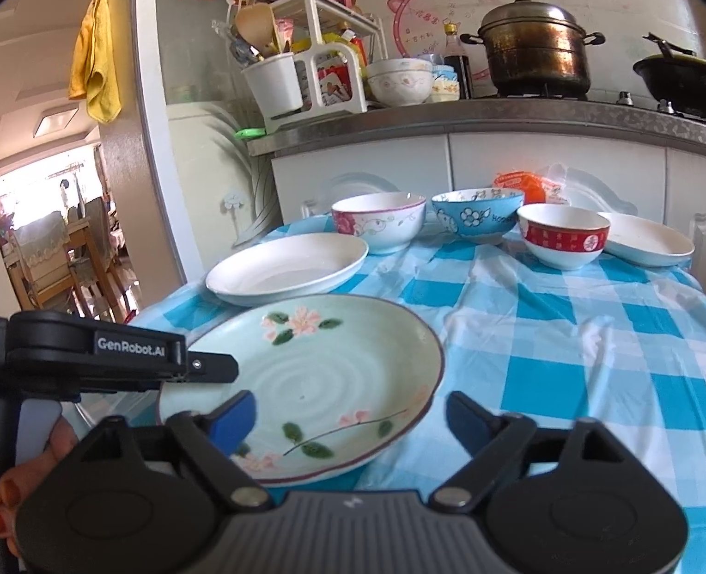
### I need the actual distance from point <280, 142> to point <456, 82>, not the on-screen one. Answer in m. Round it.
0.40 metres

### depth of point <182, 300>
Answer in m. Round it.
0.34 metres

### camera to point <107, 235> longer than camera to point <456, 82>?
yes

### What depth does the camera see point <646, 321> at in m? Round it.
0.21 metres

### Camera distance of point <103, 95> in m? Round it.
0.48 metres

### Estimate the distance from the camera to point <310, 256>. Answer in m. Round it.
0.42 metres

